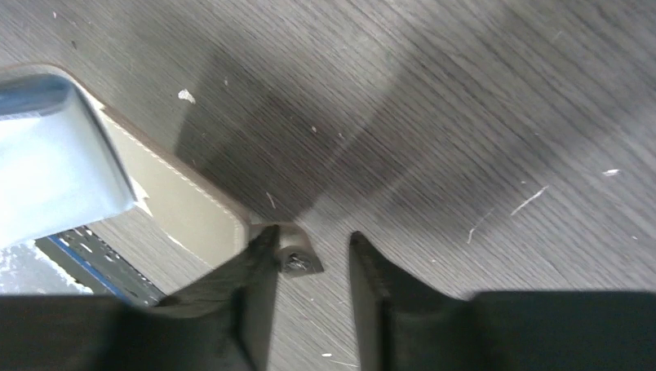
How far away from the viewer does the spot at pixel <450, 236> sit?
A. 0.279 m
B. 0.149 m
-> B. 0.149 m
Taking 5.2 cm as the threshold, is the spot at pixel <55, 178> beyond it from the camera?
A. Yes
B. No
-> A. Yes
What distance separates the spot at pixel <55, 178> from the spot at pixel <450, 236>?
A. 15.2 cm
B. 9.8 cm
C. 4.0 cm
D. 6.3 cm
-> A. 15.2 cm
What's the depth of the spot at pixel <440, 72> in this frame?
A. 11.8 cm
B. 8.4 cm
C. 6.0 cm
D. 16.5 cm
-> A. 11.8 cm
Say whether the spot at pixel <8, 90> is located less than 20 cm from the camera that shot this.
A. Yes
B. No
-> A. Yes
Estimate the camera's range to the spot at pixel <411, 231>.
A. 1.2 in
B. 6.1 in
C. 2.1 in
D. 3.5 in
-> B. 6.1 in
